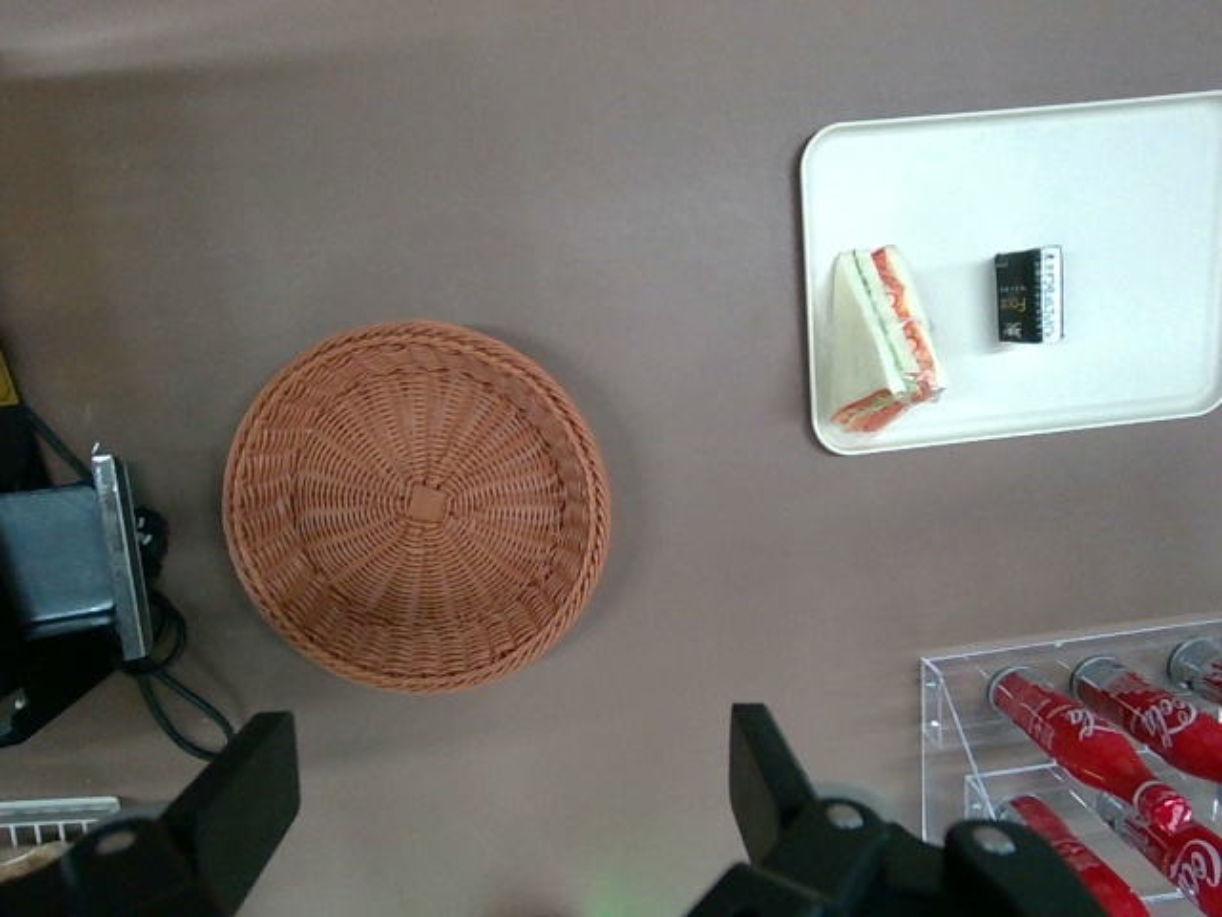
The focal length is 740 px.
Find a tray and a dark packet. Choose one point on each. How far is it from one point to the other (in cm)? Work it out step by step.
Tray: at (1127, 211), depth ≈ 61.6 cm
Dark packet: at (1030, 295), depth ≈ 57.8 cm
Offset across the image ≈ 13.0 cm
Depth offset = 61.6 − 57.8 = 3.8 cm
Total distance = √(offset across the image² + depth offset²) = √(13.0² + 3.8²) = 13.5 cm
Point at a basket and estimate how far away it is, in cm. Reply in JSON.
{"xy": [417, 505], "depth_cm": 60.7}
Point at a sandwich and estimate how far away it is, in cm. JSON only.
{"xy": [890, 339], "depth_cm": 53.9}
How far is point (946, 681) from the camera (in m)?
0.69
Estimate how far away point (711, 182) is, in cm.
58.9
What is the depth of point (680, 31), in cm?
56.6
